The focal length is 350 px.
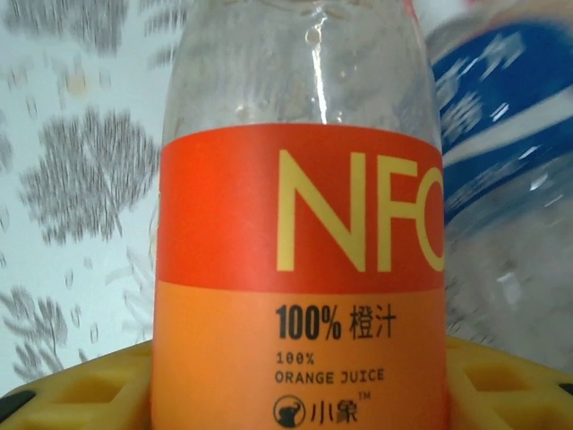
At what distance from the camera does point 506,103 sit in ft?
0.316

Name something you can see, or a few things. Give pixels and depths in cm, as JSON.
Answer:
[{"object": "blue-label bottle", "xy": [501, 117], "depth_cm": 9.7}, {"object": "orange-label bottle", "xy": [300, 270], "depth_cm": 5.1}]

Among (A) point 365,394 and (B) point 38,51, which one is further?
(B) point 38,51

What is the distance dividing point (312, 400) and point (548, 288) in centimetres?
14.0

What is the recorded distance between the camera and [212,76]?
0.203 ft

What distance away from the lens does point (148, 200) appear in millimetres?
149

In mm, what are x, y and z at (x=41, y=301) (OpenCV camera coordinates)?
(-102, 36, 143)

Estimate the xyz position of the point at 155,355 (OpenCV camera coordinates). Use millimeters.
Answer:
(-24, 25, 63)

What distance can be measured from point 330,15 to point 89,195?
0.435ft

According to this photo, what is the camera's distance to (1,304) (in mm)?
142

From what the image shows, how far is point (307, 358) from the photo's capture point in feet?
0.165

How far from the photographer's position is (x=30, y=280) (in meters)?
0.144

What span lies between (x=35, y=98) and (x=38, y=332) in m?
0.104

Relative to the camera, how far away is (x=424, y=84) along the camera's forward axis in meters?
0.068

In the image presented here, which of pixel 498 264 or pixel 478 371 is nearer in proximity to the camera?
pixel 478 371

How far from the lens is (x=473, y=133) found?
0.332ft

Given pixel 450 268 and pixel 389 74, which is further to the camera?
pixel 450 268

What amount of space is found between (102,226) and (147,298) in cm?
3.7
